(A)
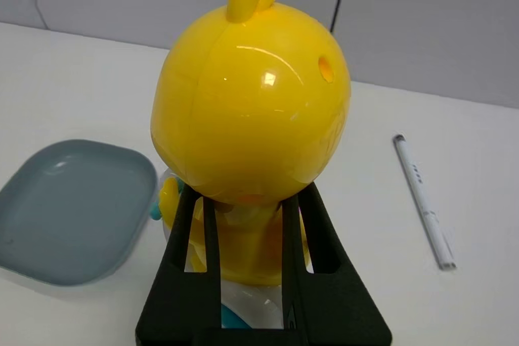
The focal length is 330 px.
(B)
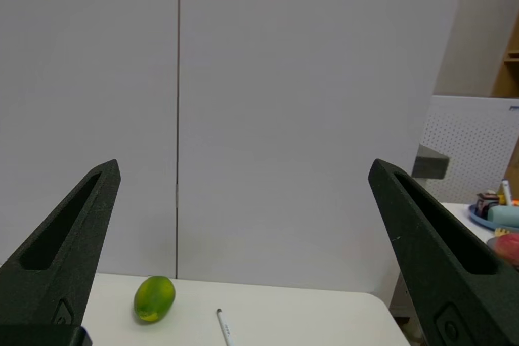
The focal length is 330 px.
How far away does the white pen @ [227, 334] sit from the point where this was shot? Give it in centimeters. 53.4cm
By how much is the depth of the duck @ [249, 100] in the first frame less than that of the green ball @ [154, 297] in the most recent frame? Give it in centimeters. 45.7cm
